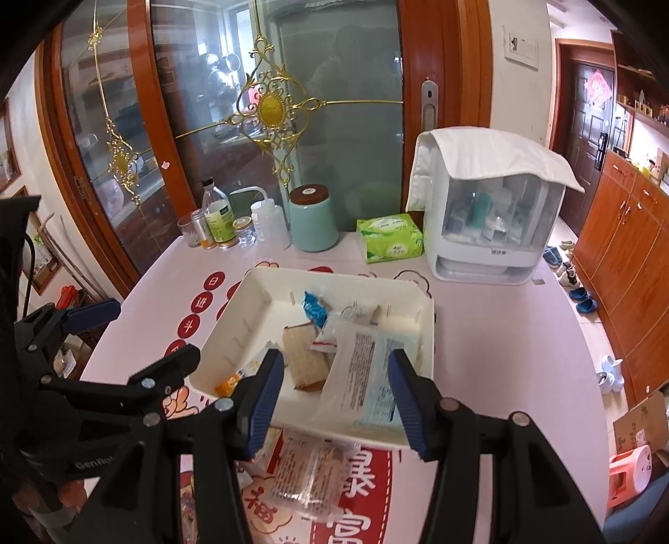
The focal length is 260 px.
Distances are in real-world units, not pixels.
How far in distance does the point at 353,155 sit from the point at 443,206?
0.265 meters

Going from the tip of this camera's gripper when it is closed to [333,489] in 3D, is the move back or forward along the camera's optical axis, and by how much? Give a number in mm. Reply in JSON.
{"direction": "forward", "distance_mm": 96}

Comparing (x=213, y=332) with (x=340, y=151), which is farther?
(x=340, y=151)

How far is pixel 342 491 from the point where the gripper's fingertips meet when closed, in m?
0.253

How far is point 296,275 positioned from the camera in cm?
41.8

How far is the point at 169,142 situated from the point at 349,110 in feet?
1.566

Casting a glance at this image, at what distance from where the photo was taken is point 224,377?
360 millimetres

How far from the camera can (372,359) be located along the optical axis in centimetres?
31.0

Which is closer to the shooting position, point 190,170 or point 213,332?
point 213,332

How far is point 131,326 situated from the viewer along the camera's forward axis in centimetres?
47.1

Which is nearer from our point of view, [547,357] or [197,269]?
[547,357]

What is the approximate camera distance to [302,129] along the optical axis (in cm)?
48.9

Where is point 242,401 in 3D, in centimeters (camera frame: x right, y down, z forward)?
(-3.3, 4.1, 8.2)

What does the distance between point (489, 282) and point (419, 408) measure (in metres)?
0.486

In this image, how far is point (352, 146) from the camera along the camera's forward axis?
1.675ft

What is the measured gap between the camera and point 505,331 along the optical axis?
38.8 cm

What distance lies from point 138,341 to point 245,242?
0.368 meters

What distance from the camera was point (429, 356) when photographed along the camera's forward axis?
297 millimetres

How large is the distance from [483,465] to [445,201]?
39.8cm

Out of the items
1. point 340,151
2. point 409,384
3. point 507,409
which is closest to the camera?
point 409,384

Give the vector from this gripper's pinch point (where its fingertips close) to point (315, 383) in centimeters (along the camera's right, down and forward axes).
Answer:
(-2.9, 10.2, 22.4)

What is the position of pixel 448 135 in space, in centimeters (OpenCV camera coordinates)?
(16.9, -22.8, 30.5)

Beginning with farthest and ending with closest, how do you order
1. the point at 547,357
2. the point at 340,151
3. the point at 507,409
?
the point at 340,151, the point at 547,357, the point at 507,409

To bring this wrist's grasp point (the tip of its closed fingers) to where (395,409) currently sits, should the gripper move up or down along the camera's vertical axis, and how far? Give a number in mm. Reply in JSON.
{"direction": "down", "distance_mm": 116}

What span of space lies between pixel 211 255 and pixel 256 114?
1.240ft

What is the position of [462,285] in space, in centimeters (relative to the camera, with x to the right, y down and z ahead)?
(25.8, -0.6, 47.7)

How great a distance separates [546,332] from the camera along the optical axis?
0.368 metres
